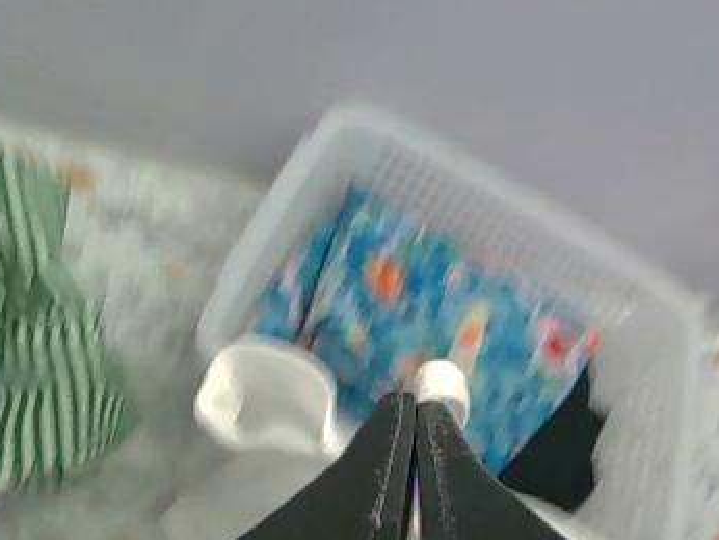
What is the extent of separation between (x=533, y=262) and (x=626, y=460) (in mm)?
174

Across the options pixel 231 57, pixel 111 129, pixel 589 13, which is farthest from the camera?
pixel 111 129

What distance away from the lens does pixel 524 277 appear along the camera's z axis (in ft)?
2.197

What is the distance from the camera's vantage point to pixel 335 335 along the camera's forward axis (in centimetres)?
56.0

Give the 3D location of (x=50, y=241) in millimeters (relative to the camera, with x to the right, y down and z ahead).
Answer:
(-180, -16, 493)

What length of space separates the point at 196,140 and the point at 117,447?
0.273m

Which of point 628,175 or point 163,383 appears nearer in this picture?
point 163,383

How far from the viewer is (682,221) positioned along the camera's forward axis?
2.432 feet

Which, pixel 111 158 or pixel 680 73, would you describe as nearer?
pixel 680 73

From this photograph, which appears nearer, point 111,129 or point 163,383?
point 163,383

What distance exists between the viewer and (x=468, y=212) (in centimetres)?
65.1

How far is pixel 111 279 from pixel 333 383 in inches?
7.13

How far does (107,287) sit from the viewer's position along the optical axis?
599 mm

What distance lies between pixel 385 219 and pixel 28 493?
0.314 m

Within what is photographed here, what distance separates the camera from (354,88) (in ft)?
2.100

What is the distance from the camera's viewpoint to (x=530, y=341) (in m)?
0.624

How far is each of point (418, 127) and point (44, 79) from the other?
0.957ft

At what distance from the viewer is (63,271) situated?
49.0 centimetres

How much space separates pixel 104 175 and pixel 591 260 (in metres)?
0.390

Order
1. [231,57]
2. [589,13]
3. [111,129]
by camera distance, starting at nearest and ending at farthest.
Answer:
[589,13]
[231,57]
[111,129]

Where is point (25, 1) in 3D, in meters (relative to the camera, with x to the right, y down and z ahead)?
(-0.232, -0.187, 0.597)

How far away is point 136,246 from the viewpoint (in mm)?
626

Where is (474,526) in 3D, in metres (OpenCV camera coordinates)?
(0.012, 0.027, 0.083)
